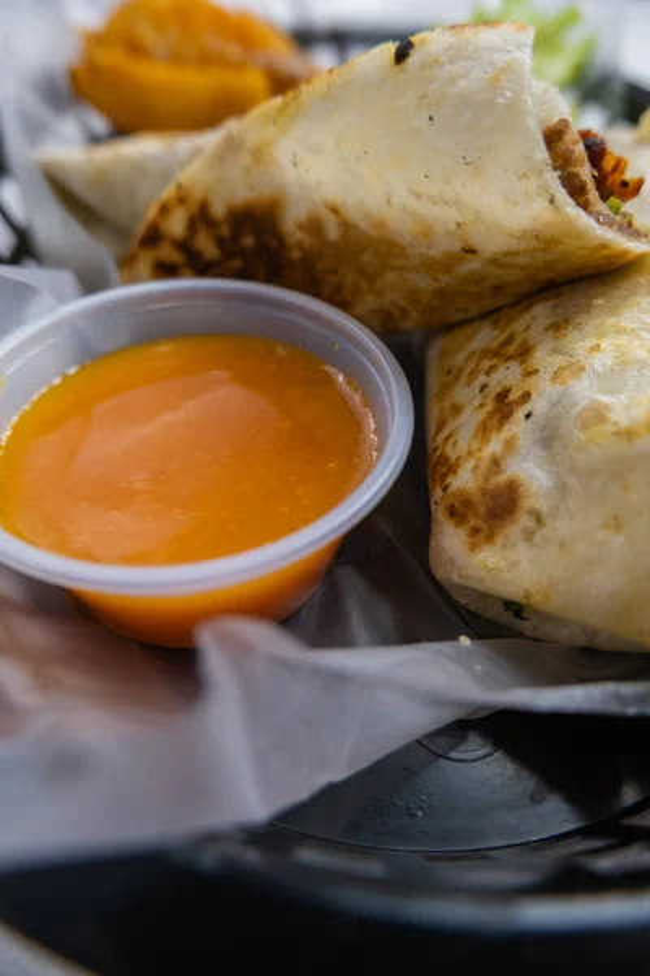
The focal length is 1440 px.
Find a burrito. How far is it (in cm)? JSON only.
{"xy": [400, 189], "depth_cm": 25.8}
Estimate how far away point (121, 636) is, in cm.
25.6
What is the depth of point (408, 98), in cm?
25.2
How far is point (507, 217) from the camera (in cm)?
24.7
